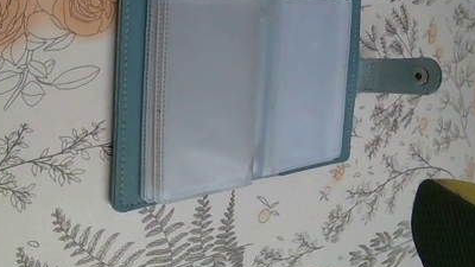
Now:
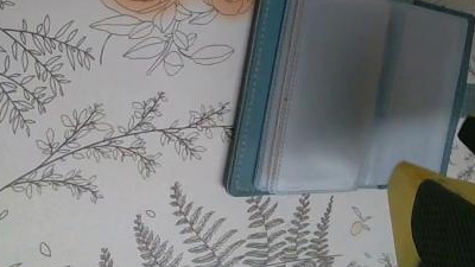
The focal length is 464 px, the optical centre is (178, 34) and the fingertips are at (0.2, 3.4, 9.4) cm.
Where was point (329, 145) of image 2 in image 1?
[216, 144]
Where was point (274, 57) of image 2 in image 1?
[142, 71]
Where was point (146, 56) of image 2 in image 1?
[1, 91]
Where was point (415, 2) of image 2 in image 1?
out of view
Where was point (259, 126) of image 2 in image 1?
[136, 140]
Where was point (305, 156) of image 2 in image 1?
[191, 160]
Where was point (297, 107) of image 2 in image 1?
[173, 116]
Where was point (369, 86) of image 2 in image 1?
[252, 80]
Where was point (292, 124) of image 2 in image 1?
[170, 133]
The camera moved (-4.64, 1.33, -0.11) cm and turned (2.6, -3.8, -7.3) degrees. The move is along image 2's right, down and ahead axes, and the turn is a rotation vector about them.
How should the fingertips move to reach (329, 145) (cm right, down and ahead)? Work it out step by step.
Match in image 1: (216, 144)
Lens distortion: small
Without the rotation = (216, 144) rotated by (-2.6, 3.8, 7.3) degrees = (232, 173)
Parallax in x = 232 - 329 = -97 px
Pixels from centre = 232 - 178 = 54 px
Depth = (focal length * move right - pixels from centre * move ahead) / parallax = (464 * (-4.64) - 54 * (-0.11)) / (-97) = (-2152.96 - (-5.94)) / (-97) = -2147.02 / (-97) = 22.1 cm
Right of the camera = (x - centre x) * depth / focal length = (329 - 178) * 22.1 / 464 = 7.2 cm
Down from the camera = (y - centre y) * depth / focal length = (145 - 34) * 22.1 / 464 = 5.3 cm
From the fingertips = (right, down, depth) - fingertips = (7.2, 5.3, 22.1) - (0.2, 3.4, 9.4) = (7.0, 1.9, 12.7) cm
If I closed now, would that point be between the fingertips? no
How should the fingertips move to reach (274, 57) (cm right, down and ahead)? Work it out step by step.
Match in image 1: (142, 71)
Lens distortion: small
Without the rotation = (142, 71) rotated by (-2.6, 3.8, 7.3) degrees = (167, 89)
Parallax in x = 167 - 274 = -107 px
Pixels from centre = 167 - 178 = -11 px
Depth = (focal length * move right - pixels from centre * move ahead) / parallax = (464 * (-4.64) - (-11) * (-0.11)) / (-107) = (-2152.96 - 1.21) / (-107) = -2154.17 / (-107) = 20.1 cm
Right of the camera = (x - centre x) * depth / focal length = (274 - 178) * 20.1 / 464 = 4.2 cm
Down from the camera = (y - centre y) * depth / focal length = (57 - 34) * 20.1 / 464 = 1.0 cm
From the fingertips = (right, down, depth) - fingertips = (4.2, 1.0, 20.1) - (0.2, 3.4, 9.4) = (4.0, -2.4, 10.7) cm
If I closed now, would that point be between the fingertips? no
